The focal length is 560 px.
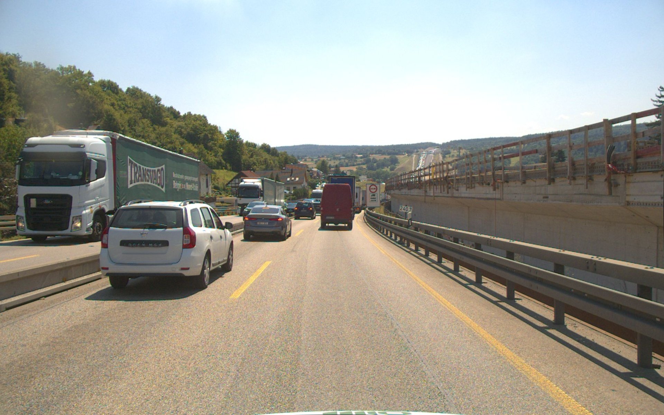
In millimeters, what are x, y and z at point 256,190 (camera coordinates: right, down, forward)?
(-8972, -1500, 61870)

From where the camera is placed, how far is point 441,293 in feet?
32.2

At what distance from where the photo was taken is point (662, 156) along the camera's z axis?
13.5m

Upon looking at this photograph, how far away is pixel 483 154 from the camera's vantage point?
1064 inches

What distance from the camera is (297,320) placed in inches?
291

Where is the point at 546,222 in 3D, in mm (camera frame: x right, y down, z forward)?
(8600, 703, 22918)

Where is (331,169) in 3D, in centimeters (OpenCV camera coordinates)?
(-57, -320, 5372)

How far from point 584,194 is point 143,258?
13949 millimetres

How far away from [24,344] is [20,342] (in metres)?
0.16

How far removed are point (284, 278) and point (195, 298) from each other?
8.97 ft

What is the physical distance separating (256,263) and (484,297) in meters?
6.79

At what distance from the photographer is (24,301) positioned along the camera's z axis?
829 cm

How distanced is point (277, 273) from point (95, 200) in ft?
38.2

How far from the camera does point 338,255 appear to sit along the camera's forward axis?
16812mm

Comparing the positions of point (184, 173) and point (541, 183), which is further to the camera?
point (184, 173)

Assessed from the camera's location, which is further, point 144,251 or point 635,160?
point 635,160

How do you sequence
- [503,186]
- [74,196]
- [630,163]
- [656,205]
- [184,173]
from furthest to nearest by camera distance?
1. [184,173]
2. [503,186]
3. [74,196]
4. [630,163]
5. [656,205]

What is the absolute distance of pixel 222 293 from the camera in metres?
9.65

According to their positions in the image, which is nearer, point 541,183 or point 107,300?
point 107,300

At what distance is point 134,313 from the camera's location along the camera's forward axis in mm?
7749

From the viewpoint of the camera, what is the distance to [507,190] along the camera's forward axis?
80.6ft

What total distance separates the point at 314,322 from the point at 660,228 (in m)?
12.2

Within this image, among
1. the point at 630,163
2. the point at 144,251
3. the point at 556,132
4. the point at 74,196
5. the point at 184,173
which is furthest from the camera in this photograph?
the point at 184,173
